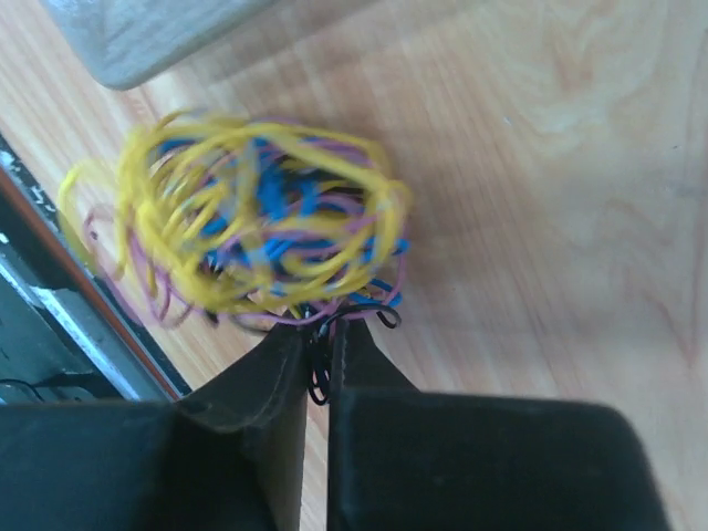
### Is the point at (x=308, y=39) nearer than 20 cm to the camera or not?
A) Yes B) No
A

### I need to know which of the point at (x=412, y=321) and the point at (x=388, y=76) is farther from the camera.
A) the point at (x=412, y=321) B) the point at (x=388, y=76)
A

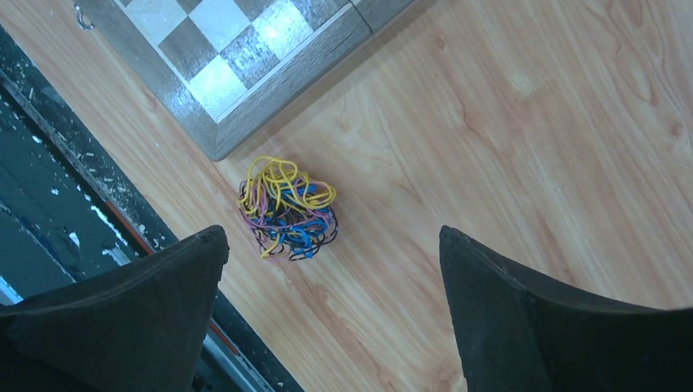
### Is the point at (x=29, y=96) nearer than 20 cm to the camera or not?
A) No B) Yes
A

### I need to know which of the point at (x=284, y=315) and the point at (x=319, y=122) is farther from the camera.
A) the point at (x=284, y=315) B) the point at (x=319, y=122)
A

